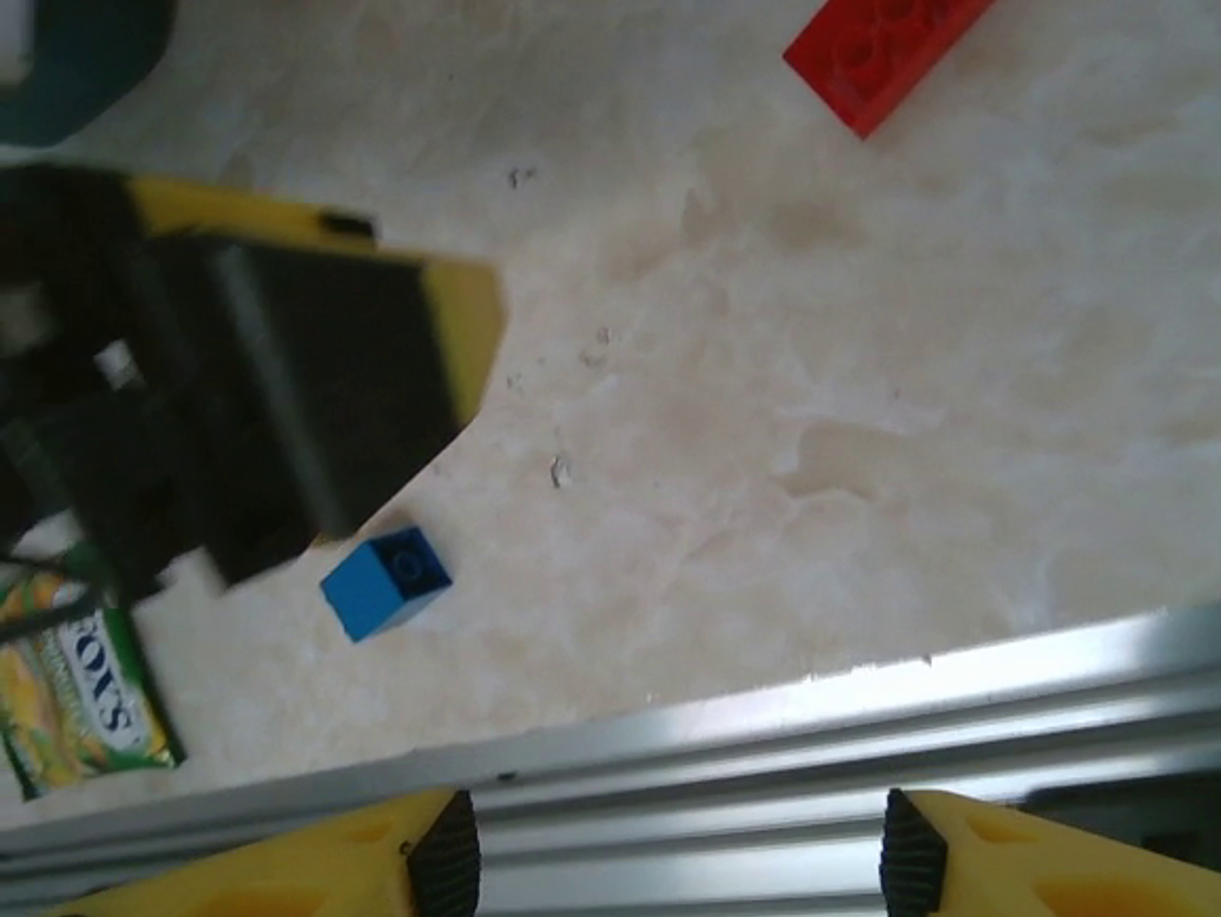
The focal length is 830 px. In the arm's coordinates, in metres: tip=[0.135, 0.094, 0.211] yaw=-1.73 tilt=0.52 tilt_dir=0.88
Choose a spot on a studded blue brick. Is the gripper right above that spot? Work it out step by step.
Studded blue brick: at (391, 575)
Going straight down, the gripper lands at: (951, 514)
Offset right in the image ≈ -0.222 m
Offset up in the image ≈ -0.040 m
Image right, in the arm's axes = (cos(yaw), sin(yaw)) = (cos(-1.73), sin(-1.73)) = (-0.159, -0.987)
Image up, in the arm's axes = (-sin(yaw), cos(yaw)) = (0.987, -0.159)
Move = offset right · image right + offset up · image up = -0.222 · (-0.159, -0.987) + (-0.040) · (0.987, -0.159) = (-0.004, 0.225) m
Goal = tip + move = (0.135, 0.094) + (-0.004, 0.225) = (0.131, 0.319) m
Distance to move = √((-0.004)² + 0.225²) = 0.225 m
Lined up (within 0.02 m)? 0.225 ≥ 0.02, so no
